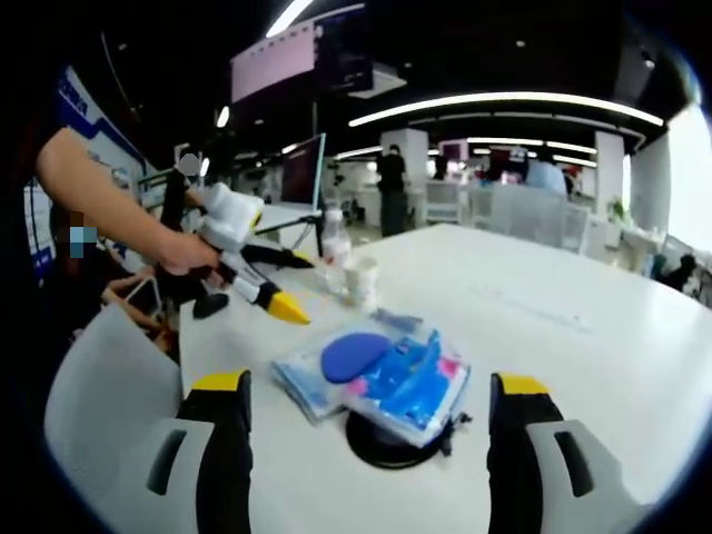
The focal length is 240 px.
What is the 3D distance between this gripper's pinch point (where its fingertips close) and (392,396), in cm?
8.9

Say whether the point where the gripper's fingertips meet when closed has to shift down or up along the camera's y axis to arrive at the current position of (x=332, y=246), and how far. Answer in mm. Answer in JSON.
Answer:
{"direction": "up", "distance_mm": 106}

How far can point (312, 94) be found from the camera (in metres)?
0.576

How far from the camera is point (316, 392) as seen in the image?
0.845 feet

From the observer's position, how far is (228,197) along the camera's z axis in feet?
0.765

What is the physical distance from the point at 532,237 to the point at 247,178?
535.2 cm

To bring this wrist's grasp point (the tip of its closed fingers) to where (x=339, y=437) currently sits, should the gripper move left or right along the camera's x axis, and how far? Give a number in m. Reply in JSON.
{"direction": "left", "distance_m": 0.039}

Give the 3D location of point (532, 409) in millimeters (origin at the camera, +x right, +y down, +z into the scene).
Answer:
(63, 53, 61)

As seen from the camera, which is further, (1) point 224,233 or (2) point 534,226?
(2) point 534,226

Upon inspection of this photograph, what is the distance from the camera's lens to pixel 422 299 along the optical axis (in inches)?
18.46

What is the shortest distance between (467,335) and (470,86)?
4.144 meters

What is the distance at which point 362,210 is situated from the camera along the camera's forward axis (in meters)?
4.945

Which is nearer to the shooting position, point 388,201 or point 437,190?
point 437,190

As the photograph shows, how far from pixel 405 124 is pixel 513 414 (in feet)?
19.934

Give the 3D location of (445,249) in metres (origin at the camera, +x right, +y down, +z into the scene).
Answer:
(0.265, -0.071, 0.756)

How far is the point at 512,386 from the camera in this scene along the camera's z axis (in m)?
0.079

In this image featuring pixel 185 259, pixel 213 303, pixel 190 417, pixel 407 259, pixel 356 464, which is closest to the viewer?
pixel 190 417

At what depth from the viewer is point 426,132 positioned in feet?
16.425

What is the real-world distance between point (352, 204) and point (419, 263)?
4593 mm

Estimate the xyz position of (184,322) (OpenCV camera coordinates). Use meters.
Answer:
(-0.410, 0.115, 0.406)

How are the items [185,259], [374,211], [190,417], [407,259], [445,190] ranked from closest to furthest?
[190,417], [185,259], [407,259], [445,190], [374,211]

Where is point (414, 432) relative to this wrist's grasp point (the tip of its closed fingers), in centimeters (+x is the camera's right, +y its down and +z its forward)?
(3.1, 8.8, 4.3)

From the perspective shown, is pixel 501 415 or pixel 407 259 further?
pixel 407 259

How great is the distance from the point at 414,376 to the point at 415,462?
9.2cm

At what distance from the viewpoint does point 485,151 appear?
4565 millimetres

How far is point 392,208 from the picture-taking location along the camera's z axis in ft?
11.961

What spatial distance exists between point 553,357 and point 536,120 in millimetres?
5712
